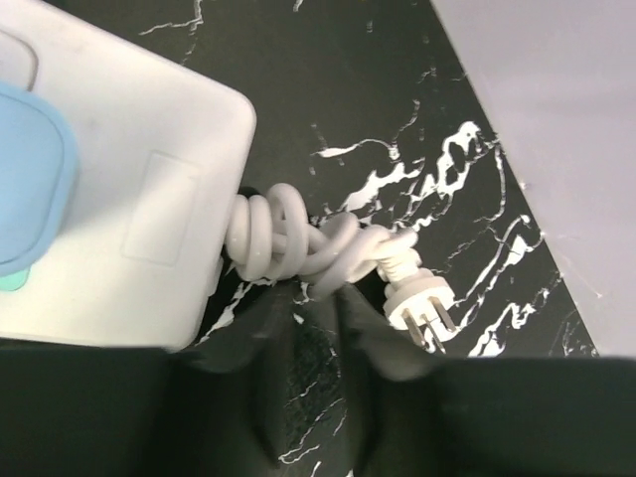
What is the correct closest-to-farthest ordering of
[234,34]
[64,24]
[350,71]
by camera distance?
[64,24], [234,34], [350,71]

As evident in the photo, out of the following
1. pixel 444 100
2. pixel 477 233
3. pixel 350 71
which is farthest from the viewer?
pixel 477 233

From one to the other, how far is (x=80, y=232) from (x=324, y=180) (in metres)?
0.092

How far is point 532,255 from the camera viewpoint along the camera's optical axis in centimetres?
24.2

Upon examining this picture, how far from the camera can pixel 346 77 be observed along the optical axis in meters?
0.165

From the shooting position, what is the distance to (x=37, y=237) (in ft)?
0.284

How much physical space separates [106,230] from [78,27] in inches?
2.32

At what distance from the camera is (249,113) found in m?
0.135

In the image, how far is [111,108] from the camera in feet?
0.374

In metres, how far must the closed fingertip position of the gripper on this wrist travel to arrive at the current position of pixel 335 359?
0.043

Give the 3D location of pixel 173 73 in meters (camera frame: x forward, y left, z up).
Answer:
(0.122, 0.046, 0.053)

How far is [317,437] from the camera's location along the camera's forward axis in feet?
0.569

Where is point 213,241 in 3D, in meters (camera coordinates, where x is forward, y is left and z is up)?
(0.131, 0.036, 0.000)

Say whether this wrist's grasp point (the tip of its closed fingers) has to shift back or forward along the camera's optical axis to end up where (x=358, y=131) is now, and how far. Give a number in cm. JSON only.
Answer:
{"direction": "forward", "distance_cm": 2.1}

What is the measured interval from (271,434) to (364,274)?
0.261ft

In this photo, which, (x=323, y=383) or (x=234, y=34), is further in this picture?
(x=323, y=383)

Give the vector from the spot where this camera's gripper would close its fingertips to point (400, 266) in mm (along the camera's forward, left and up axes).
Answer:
(12, -36, 9)

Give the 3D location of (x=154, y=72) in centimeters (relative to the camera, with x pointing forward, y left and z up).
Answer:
(11.9, 5.1, 5.3)

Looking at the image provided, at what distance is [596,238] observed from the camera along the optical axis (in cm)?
21.9

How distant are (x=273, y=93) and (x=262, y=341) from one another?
102 millimetres

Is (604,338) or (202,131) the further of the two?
(604,338)

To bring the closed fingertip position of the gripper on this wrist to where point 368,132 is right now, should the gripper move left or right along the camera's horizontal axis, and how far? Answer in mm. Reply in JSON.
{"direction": "right", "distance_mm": 24}

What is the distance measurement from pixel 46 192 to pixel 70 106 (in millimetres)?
37

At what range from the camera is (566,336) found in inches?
10.66

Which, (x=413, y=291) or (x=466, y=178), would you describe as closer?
(x=413, y=291)

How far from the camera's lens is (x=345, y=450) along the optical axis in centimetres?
8.7

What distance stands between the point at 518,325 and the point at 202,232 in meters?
0.206
